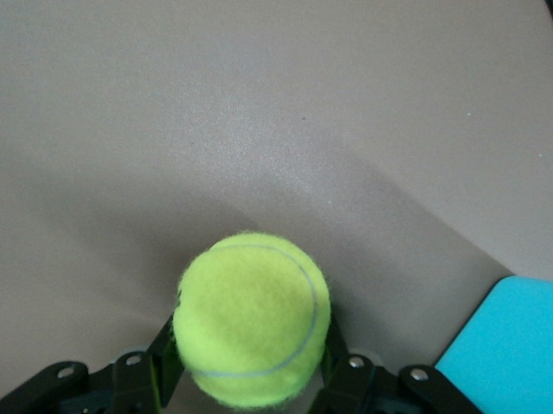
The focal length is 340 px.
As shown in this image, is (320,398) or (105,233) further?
(105,233)

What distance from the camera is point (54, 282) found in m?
0.165

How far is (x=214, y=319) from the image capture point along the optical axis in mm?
128

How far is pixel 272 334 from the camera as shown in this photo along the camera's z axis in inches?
5.01

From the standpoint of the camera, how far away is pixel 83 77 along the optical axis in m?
0.164

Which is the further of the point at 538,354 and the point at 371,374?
the point at 538,354

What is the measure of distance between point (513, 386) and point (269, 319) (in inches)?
4.07

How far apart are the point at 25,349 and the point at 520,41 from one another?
30.6cm

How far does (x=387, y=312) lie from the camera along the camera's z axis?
17.9 centimetres

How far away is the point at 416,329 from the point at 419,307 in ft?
0.041

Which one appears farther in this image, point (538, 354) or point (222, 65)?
point (222, 65)

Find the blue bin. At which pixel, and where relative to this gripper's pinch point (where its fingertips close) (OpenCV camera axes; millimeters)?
(510, 346), offset (114, 2, -16)

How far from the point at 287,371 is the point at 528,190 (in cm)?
16.5

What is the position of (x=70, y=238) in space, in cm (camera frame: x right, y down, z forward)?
(-10.4, 1.5, 16.5)

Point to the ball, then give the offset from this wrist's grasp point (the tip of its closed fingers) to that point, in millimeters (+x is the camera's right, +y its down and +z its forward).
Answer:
[251,318], offset (0, -17, -36)

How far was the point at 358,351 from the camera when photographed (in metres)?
0.177

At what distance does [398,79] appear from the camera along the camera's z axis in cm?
17.7

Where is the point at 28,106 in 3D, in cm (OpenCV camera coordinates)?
(-12.3, -5.0, 16.3)

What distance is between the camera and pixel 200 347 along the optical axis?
126mm
